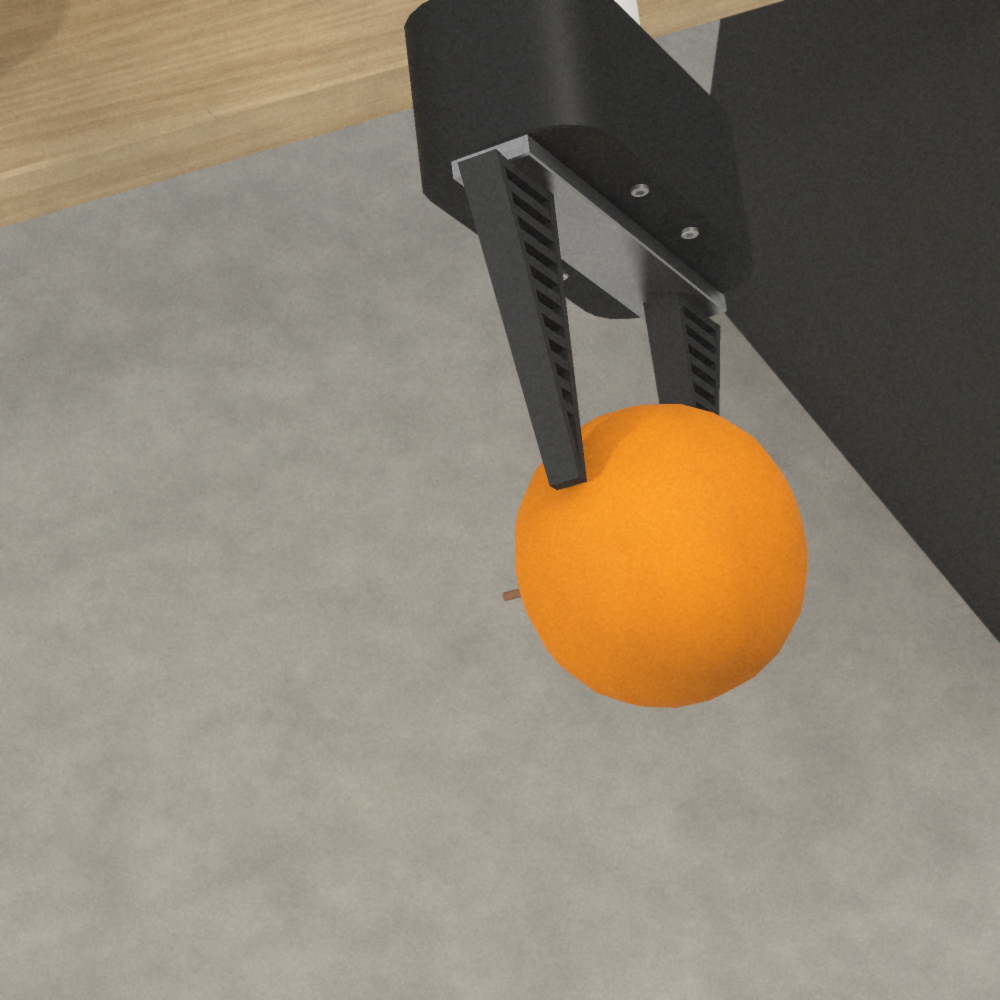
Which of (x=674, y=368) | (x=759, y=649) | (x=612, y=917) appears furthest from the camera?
(x=612, y=917)

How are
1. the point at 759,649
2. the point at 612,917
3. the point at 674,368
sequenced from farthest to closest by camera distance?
the point at 612,917 > the point at 674,368 > the point at 759,649

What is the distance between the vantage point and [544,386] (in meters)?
0.594

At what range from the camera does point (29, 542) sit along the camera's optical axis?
6.412ft

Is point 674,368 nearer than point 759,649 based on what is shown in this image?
No

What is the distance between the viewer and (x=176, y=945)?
170.2cm

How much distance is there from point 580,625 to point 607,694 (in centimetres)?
2.9

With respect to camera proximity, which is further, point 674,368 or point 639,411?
point 674,368

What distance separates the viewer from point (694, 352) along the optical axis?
69.6 centimetres

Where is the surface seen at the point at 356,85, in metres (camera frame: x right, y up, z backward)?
(-0.066, 0.191, -1.082)

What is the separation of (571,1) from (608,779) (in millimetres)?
1253

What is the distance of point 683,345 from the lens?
68.5 cm

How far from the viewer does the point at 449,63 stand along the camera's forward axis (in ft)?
2.027

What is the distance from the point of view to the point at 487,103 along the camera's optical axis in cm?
60.9

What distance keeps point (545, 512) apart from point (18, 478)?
146.1 cm

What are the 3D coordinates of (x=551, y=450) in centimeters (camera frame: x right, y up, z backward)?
(1.3, 1.3, -59.4)

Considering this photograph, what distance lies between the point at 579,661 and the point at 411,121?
1.796 m

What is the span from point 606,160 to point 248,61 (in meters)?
0.497

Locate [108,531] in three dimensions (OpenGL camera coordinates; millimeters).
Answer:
(-328, -26, -1966)

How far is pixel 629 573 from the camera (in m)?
0.587

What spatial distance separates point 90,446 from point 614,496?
1.490m

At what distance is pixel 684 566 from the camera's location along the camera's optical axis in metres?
0.586

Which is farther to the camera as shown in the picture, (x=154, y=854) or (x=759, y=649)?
(x=154, y=854)
